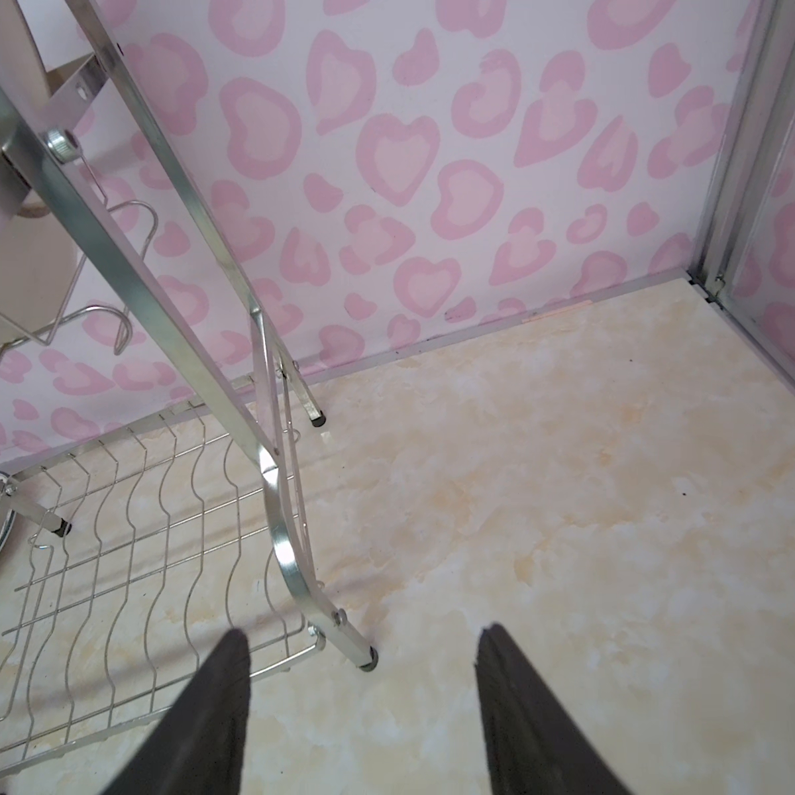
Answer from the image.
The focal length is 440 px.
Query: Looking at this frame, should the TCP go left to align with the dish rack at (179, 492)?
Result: Yes
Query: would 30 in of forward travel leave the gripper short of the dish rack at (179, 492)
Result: No
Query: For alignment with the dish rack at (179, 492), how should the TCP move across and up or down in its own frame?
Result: 7.5 in to the left and 8.4 in down
